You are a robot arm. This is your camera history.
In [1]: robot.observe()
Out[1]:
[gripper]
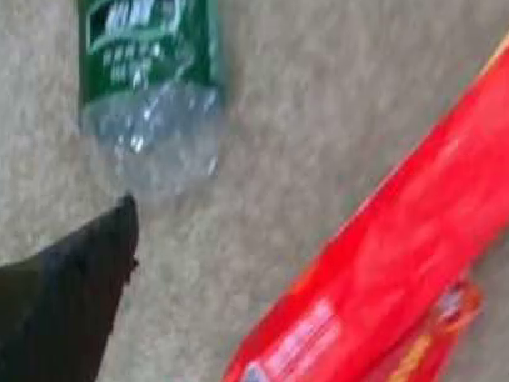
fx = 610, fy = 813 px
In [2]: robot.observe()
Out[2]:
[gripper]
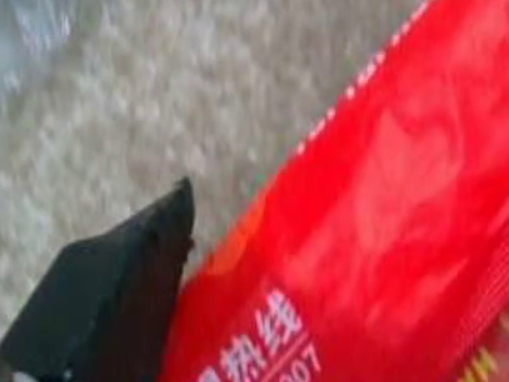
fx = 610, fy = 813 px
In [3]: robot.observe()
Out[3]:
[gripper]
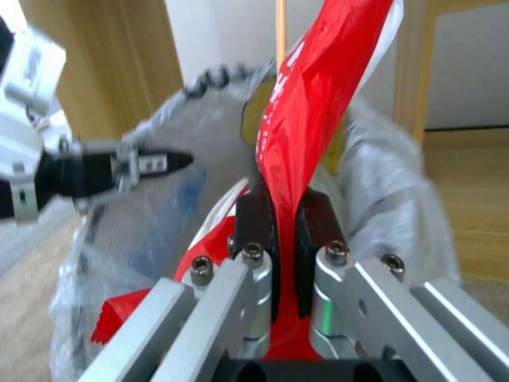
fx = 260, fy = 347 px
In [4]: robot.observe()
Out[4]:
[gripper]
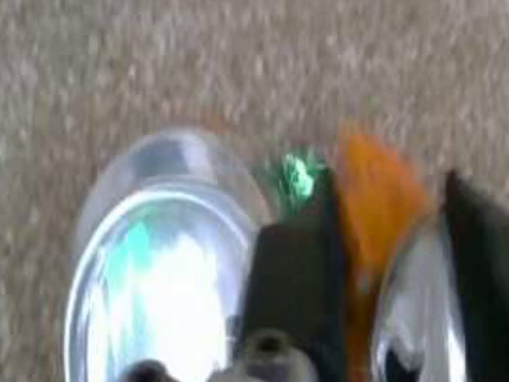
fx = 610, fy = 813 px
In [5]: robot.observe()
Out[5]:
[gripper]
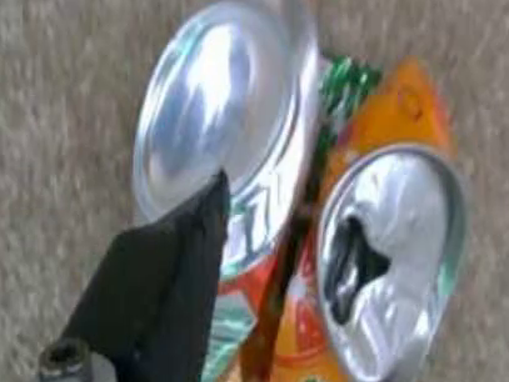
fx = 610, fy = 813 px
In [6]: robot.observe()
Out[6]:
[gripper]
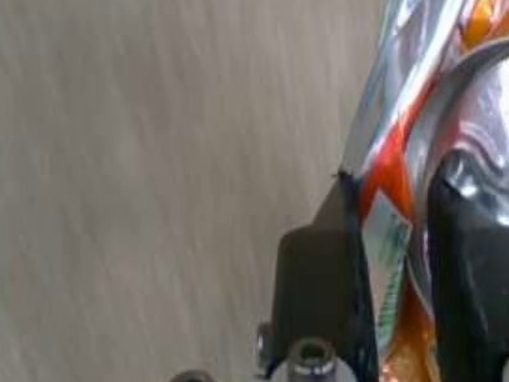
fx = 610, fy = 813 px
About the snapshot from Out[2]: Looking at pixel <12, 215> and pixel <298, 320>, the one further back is pixel <12, 215>.
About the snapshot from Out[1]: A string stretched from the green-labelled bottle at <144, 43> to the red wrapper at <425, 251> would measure 149 mm.
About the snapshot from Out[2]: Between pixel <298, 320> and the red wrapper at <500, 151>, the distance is 46 mm.
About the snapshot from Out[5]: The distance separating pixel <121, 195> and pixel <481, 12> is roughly 129 mm.
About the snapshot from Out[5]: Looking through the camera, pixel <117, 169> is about 187 mm away.
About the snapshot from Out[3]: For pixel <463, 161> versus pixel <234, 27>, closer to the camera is pixel <463, 161>.
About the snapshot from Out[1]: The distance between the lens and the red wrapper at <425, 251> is 226 mm.
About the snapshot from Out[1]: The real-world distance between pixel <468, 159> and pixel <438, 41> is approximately 71 mm.
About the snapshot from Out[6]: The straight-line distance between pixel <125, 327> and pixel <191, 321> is 31 mm.
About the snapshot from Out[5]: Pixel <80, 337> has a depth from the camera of 89 mm.
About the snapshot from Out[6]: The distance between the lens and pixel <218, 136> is 342 mm.
